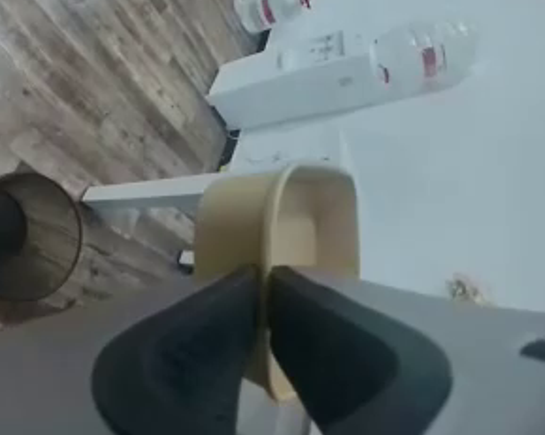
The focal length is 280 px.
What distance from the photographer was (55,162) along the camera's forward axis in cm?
69.9

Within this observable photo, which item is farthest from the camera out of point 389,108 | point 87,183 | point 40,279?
point 389,108

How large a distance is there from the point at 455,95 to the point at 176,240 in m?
1.385

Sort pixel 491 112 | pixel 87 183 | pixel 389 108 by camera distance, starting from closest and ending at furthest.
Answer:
pixel 87 183, pixel 491 112, pixel 389 108

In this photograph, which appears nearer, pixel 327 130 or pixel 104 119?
pixel 104 119

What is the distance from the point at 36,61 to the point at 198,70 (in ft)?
2.815

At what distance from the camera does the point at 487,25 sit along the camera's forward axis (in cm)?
115.6

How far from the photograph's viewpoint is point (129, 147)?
95.3 cm

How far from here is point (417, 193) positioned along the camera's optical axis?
3.284ft

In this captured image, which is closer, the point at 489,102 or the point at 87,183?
the point at 87,183

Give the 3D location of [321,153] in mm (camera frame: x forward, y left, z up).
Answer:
(1264, -224, 283)

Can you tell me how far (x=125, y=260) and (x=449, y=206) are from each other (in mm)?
1130

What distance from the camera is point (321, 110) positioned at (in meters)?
1.341

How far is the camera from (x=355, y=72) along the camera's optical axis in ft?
3.671

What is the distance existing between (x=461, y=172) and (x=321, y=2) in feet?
6.581

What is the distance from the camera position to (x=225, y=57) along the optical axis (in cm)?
156.3

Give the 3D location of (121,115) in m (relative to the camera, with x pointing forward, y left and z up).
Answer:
(0.908, 0.549, 0.344)

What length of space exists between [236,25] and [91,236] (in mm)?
1701

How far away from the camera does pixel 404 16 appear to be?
4.864 feet

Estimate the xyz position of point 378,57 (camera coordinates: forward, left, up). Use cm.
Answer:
(112.3, -49.9, 70.6)

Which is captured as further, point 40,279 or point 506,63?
point 506,63

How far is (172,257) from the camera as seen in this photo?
116.7cm

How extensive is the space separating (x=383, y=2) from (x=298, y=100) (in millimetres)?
1256
